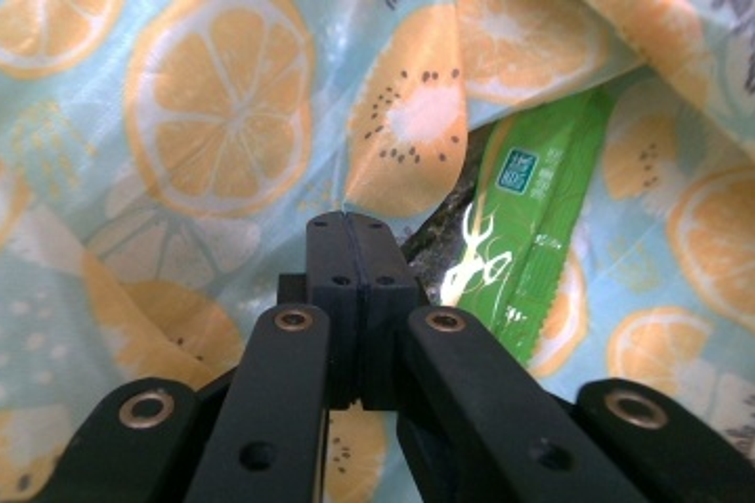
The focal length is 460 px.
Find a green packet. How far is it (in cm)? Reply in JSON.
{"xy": [544, 143], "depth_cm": 12.4}
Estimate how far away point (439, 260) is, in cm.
11.8
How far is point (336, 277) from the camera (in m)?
0.085
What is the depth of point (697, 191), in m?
0.129
